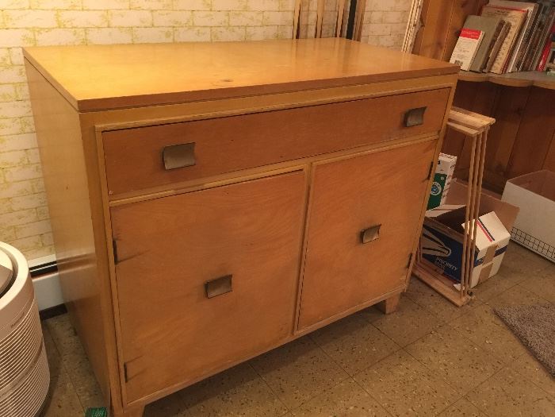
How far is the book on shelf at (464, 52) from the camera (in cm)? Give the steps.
Opposite edges: (476, 29), (460, 69)
Actual size ≈ 20.0 cm
Size in pixels = √((476 − 460)² + (69 − 29)²) = 43 px
Focal length ≈ 470 px
Depth = focal length × actual size ÷ size in pixels = 470 × 20.0 ÷ 43 = 218.6 cm
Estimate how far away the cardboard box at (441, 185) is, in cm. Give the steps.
Opposite edges: (448, 154), (434, 208)
Actual size ≈ 24.1 cm
Size in pixels = √((448 − 434)² + (208 − 154)²) = 56 px
Depth = focal length × actual size ÷ size in pixels = 470 × 24.1 ÷ 56 = 202.3 cm
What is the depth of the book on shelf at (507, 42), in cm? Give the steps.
Opposite edges: (506, 6), (492, 73)
Actual size ≈ 31.0 cm
Size in pixels = √((506 − 492)² + (73 − 6)²) = 68 px
Depth = focal length × actual size ÷ size in pixels = 470 × 31.0 ÷ 68 = 214.3 cm
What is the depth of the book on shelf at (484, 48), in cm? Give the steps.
Opposite edges: (492, 16), (470, 71)
Actual size ≈ 27.2 cm
Size in pixels = √((492 − 470)² + (71 − 16)²) = 59 px
Depth = focal length × actual size ÷ size in pixels = 470 × 27.2 ÷ 59 = 216.7 cm
